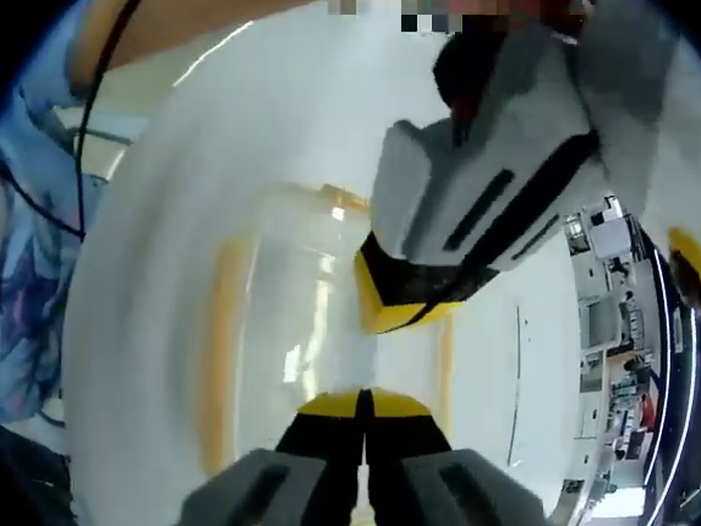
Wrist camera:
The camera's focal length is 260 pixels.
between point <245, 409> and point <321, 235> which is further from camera Point <321, 235>
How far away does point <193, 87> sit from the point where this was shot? Approx. 0.200 meters
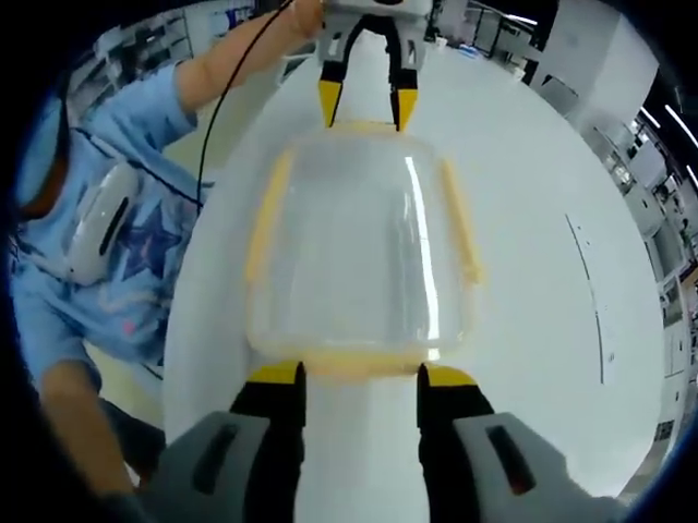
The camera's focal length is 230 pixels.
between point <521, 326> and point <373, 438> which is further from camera Point <521, 326>
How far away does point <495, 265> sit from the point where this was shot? Approx. 0.227 meters
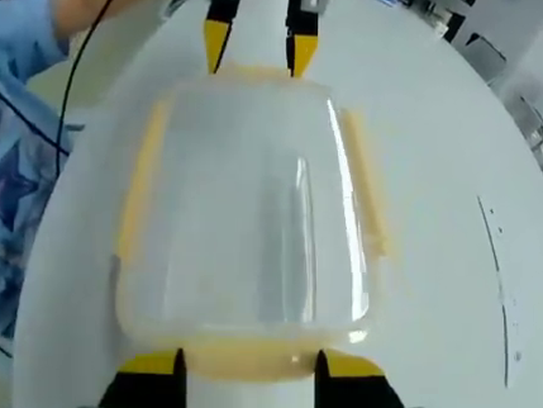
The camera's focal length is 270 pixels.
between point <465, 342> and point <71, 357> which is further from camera Point <465, 342>
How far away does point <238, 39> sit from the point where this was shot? Approx. 0.417 meters
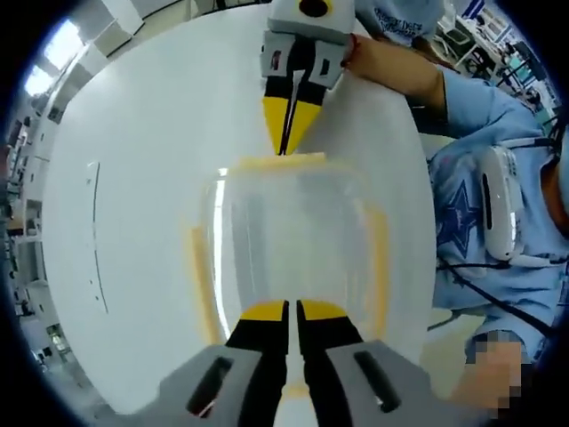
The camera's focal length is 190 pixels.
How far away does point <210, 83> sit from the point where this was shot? Approx. 0.223 meters
